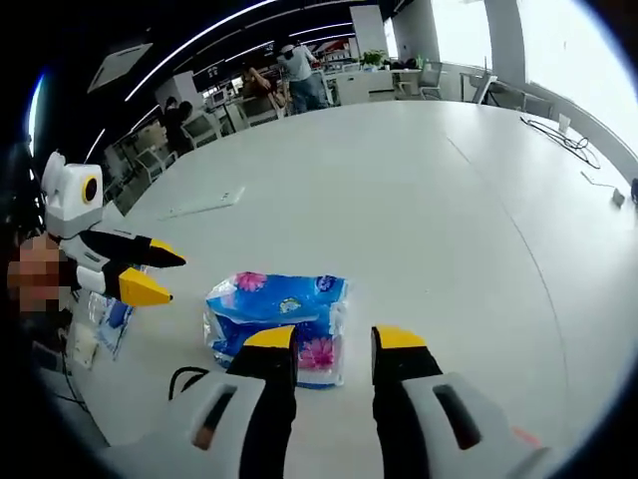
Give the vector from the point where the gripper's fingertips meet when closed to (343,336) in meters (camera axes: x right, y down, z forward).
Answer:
(0.000, 0.037, 0.043)

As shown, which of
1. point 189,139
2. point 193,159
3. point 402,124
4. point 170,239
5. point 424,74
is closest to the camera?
point 170,239

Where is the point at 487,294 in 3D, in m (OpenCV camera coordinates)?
(0.157, 0.062, 0.159)

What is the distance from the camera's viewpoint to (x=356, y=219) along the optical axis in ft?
0.89

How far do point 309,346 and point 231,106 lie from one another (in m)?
4.19

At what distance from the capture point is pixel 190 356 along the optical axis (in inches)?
6.68

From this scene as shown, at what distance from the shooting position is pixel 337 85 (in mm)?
2310

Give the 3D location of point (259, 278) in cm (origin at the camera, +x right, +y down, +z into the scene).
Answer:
(-7.8, 5.1, 21.9)

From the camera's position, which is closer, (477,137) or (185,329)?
(185,329)

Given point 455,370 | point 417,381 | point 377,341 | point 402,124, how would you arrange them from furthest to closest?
point 402,124 → point 455,370 → point 377,341 → point 417,381

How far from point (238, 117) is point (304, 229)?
403.2cm

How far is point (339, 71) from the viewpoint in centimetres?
300.8

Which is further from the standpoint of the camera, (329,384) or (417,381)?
(329,384)

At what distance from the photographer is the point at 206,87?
2432mm

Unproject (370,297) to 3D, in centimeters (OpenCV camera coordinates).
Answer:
(3.8, 6.3, 19.2)

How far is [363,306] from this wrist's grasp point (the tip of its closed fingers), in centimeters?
6.5

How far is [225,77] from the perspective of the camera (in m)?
2.38

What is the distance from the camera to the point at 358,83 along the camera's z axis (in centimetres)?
228.3

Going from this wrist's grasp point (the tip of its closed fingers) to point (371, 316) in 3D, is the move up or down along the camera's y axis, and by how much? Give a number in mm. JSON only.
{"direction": "down", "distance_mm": 22}

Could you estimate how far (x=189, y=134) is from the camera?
219.5cm

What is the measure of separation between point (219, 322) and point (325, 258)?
0.14 metres

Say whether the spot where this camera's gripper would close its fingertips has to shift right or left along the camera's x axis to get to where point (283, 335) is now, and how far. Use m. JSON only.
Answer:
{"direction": "left", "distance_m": 0.034}

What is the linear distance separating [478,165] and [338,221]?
0.949ft

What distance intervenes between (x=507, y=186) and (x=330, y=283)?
33.3cm

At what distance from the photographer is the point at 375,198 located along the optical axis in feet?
0.96

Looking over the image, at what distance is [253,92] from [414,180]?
2275 mm

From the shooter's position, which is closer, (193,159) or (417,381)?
(417,381)
